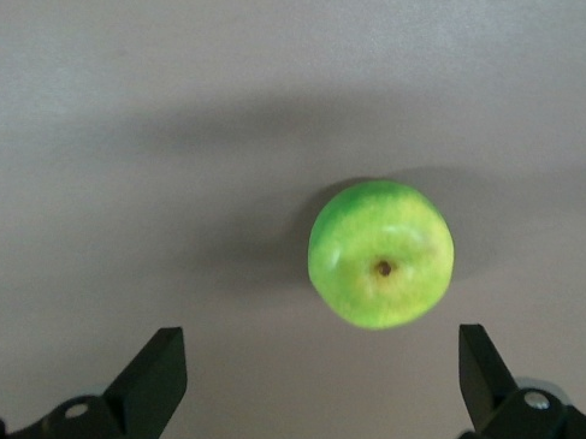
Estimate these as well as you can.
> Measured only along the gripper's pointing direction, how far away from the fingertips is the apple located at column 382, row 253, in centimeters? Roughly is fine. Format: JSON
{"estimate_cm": 8}
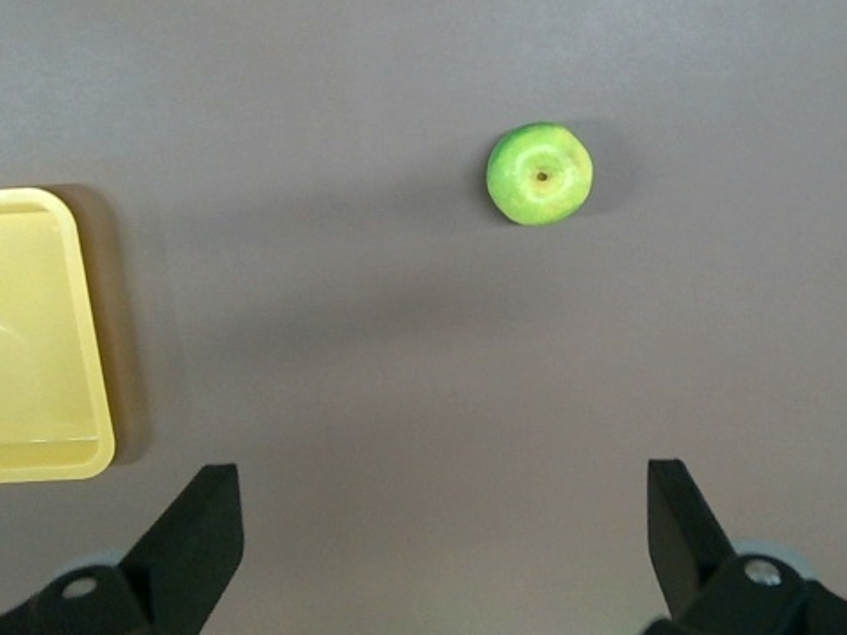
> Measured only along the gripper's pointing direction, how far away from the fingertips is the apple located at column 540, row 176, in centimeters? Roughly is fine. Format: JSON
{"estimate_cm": 36}
